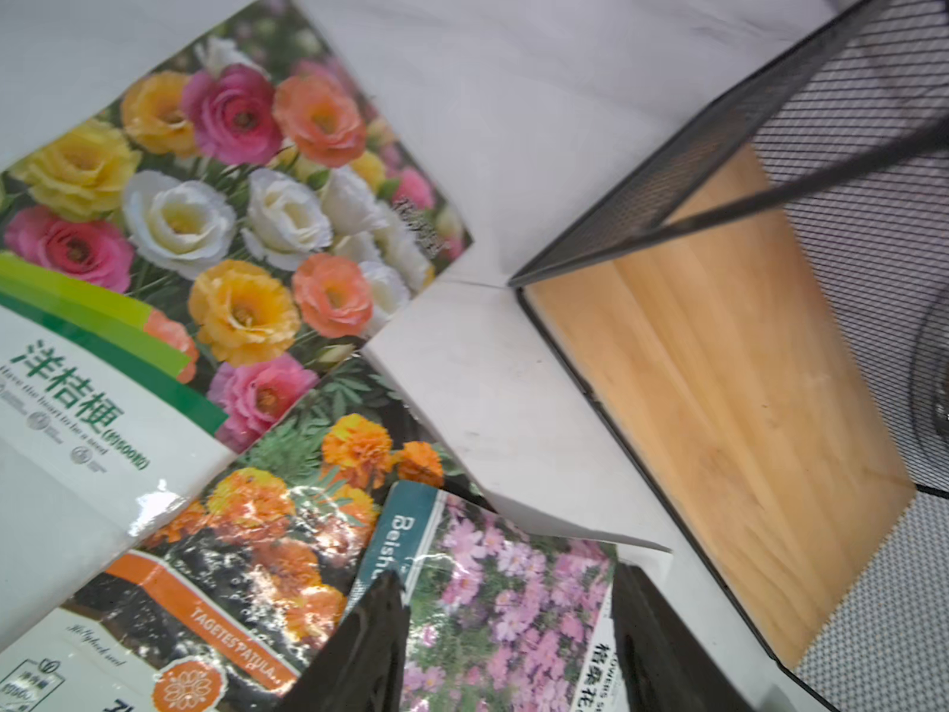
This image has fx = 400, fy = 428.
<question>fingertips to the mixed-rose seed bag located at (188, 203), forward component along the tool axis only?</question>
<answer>Approx. 6.9cm</answer>
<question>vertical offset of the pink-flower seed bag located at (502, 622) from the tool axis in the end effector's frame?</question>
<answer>Down by 8.8cm</answer>
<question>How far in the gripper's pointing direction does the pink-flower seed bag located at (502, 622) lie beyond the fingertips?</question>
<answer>Approx. 4.4cm</answer>
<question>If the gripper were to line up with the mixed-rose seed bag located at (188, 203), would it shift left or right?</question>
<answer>Left</answer>
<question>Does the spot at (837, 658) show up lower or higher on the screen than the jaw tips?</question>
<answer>Lower</answer>
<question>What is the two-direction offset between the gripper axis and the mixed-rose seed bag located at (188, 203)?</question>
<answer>Left by 9.4cm / up by 7.1cm</answer>
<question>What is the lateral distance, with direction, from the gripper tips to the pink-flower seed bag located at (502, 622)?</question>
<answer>Right by 0.5cm</answer>
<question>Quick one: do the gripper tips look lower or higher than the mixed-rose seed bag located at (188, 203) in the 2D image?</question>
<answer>Lower</answer>
